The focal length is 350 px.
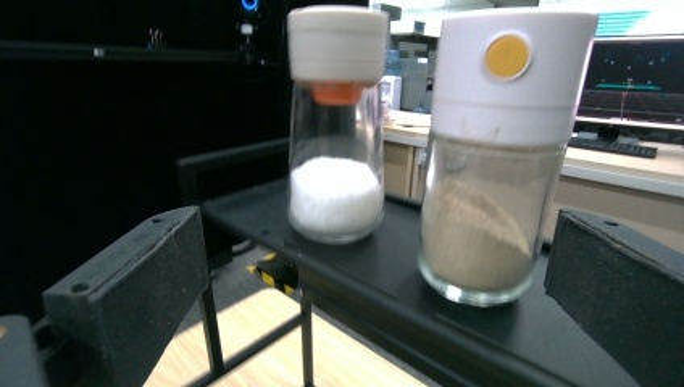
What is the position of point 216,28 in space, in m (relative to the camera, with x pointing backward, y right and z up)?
(-1.286, -0.458, 0.609)

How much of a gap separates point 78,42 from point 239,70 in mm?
530

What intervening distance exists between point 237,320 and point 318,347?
0.15 meters

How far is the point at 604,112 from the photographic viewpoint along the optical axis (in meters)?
1.52

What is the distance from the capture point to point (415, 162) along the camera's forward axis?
168.5 centimetres

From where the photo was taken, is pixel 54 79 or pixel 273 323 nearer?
pixel 273 323

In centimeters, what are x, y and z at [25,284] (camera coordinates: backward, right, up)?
(-103.9, -94.3, -27.2)

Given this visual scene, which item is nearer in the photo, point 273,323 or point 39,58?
point 273,323

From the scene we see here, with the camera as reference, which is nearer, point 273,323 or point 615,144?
point 273,323

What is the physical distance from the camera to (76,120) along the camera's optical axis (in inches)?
40.96

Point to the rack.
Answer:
(450, 323)

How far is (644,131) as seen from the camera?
4.940ft

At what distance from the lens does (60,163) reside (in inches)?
40.74

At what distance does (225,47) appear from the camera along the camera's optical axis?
1327 mm

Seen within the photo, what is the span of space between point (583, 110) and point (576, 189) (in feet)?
1.67

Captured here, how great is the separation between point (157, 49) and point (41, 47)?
0.30m

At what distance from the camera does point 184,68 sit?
1.24 meters

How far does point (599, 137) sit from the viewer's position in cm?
154.1
